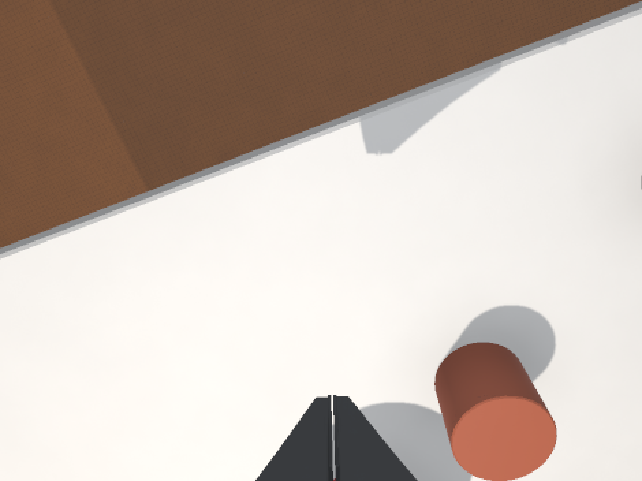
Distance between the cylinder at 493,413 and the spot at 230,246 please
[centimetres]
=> Around 15.1 centimetres
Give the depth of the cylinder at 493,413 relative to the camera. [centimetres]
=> Around 23.6 centimetres
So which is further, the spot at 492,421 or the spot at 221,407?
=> The spot at 221,407
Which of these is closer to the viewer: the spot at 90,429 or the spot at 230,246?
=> The spot at 230,246
